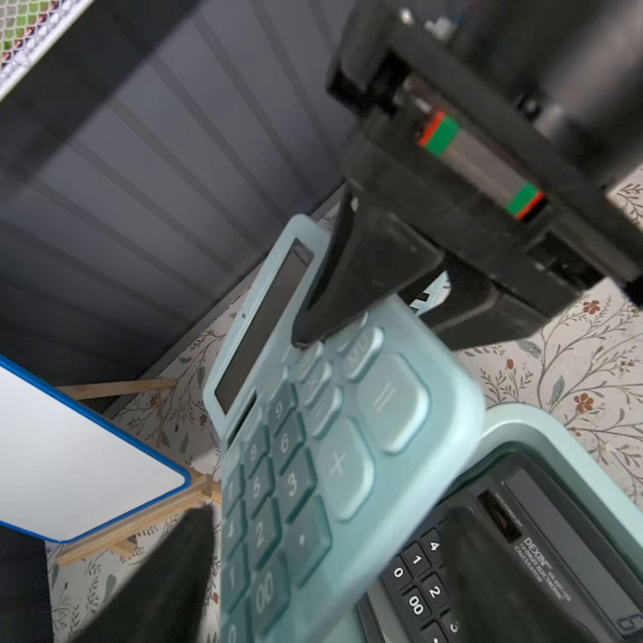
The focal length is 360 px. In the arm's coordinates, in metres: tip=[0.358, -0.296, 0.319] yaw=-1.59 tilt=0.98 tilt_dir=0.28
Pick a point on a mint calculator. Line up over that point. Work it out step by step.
Mint calculator: pixel (339, 445)
Where the gripper would land: (323, 525)
Offset right in the picture: about 0.008 m
Offset up in the picture: about 0.018 m
Picture right, in the arm's axes = (cos(yaw), sin(yaw)) = (cos(-1.59), sin(-1.59)) = (-0.019, -1.000)
Picture up, in the arm's axes = (-sin(yaw), cos(yaw)) = (1.000, -0.019)
Move = offset right * picture right + offset up * picture up = 0.008 * (-0.019, -1.000) + 0.018 * (1.000, -0.019) = (0.018, -0.008) m
Goal = tip + move = (0.358, -0.296) + (0.018, -0.008) = (0.376, -0.304) m
Distance to move = sqrt(0.018^2 + (-0.008)^2) = 0.01970 m
Lined up already (within 0.02 m)? 0.01970 < 0.02, so yes
